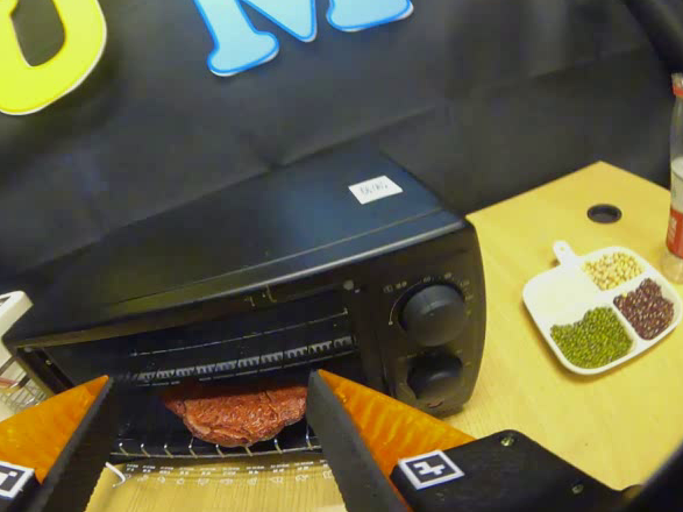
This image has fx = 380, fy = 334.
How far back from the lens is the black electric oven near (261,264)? Roughly 18.9 cm.
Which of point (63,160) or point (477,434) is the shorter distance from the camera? That would be point (477,434).
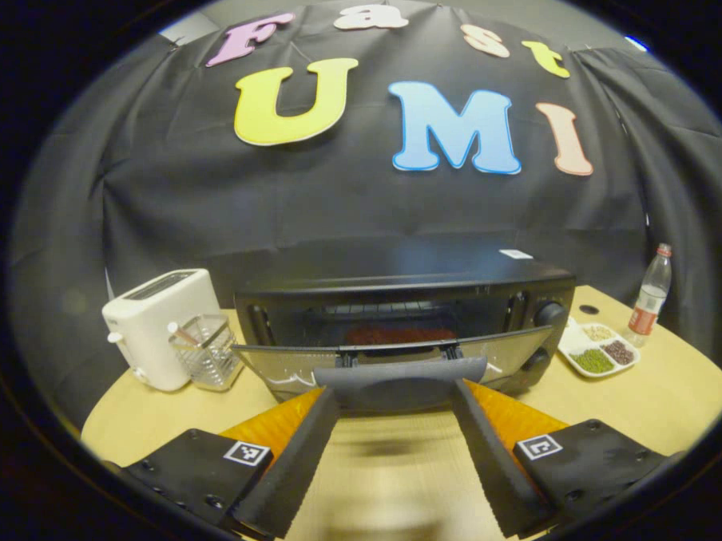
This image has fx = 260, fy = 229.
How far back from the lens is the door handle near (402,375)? Roughly 14.0 cm.
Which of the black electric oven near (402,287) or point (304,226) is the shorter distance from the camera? That would be the black electric oven near (402,287).
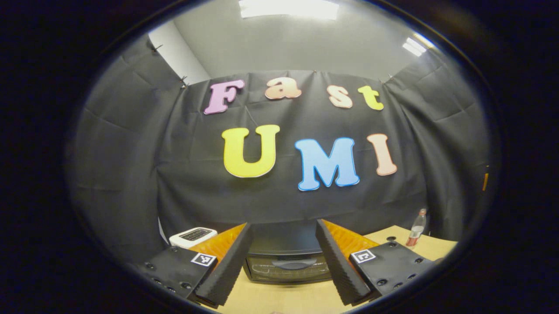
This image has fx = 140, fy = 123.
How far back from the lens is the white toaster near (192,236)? Roughly 42.4 cm.
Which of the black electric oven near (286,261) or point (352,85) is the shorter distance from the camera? That would be the black electric oven near (286,261).
